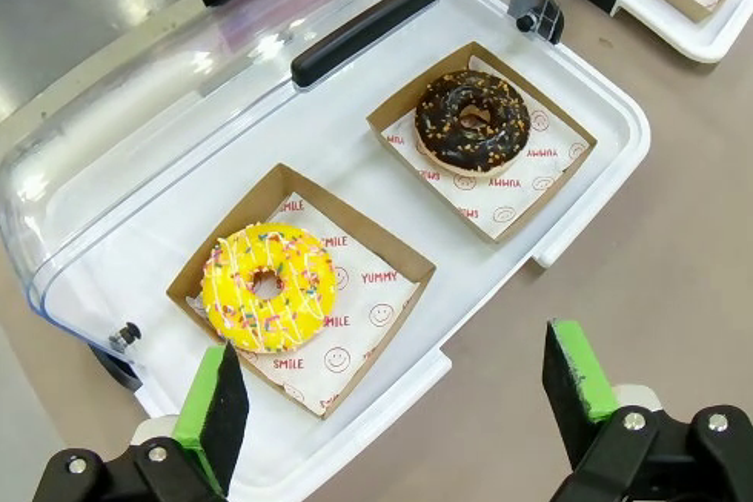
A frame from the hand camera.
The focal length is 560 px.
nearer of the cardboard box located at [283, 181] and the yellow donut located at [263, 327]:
yellow donut
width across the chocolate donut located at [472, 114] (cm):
9.2
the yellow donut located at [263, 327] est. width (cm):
9.2
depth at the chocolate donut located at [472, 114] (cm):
44.0
